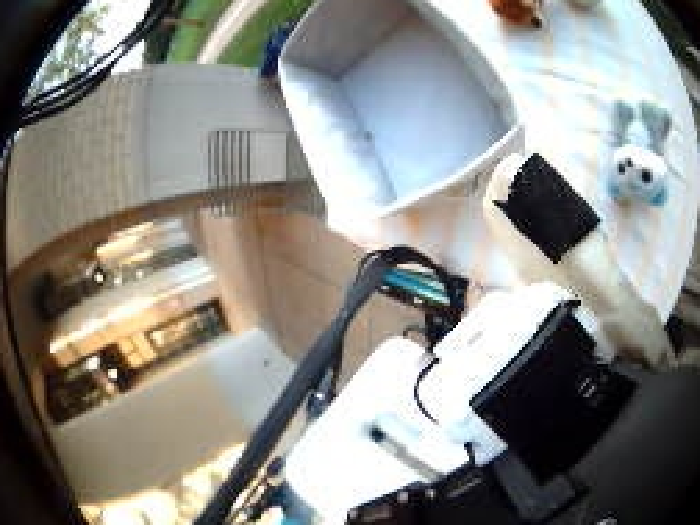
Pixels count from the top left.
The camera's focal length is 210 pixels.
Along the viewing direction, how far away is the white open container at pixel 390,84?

11.8 inches

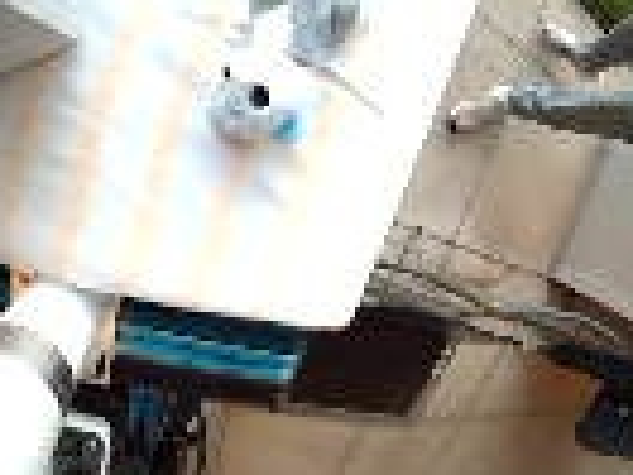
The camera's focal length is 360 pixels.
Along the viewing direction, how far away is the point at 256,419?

53.4 inches

